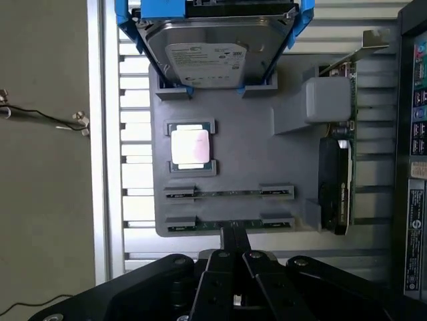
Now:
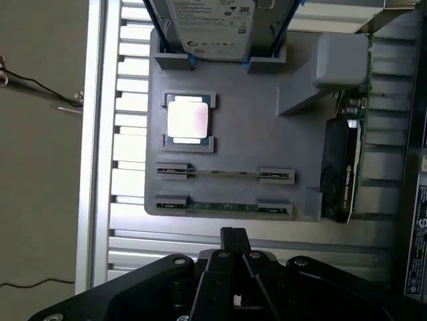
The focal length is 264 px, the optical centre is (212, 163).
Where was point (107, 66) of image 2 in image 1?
[109, 102]
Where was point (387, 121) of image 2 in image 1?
[376, 131]
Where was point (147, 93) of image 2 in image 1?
[149, 123]
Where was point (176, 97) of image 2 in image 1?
[178, 127]
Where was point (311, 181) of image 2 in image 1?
[310, 192]
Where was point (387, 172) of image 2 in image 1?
[380, 178]
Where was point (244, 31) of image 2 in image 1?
[237, 67]
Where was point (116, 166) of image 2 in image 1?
[126, 194]
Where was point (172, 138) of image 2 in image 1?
[177, 165]
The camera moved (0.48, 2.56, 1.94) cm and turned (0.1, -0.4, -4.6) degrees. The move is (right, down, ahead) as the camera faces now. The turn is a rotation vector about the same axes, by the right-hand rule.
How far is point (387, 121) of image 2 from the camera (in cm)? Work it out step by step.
In image 1: (376, 131)
Lens distortion: small
Without the rotation = (376, 131) rotated by (-0.1, 0.4, 4.6) degrees = (381, 145)
Parallax in y = 145 - 121 = 24 px
Pixels from centre = 145 - 163 = -18 px
Depth = (focal length * move down - pixels from centre * move ahead) / parallax = (264 * 2.56 - (-18) * 1.94) / 24 = (675.84 - (-34.92)) / 24 = 710.76 / 24 = 29.6 cm
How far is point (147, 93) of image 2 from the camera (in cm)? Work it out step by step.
In image 1: (149, 123)
Lens distortion: small
Without the rotation = (149, 123) rotated by (-0.1, 0.4, 4.6) degrees = (154, 119)
Parallax in y = 119 - 93 = 26 px
Pixels from centre = 119 - 163 = -44 px
Depth = (focal length * move down - pixels from centre * move ahead) / parallax = (264 * 2.56 - (-44) * 1.94) / 26 = (675.84 - (-85.36)) / 26 = 761.2 / 26 = 29.3 cm
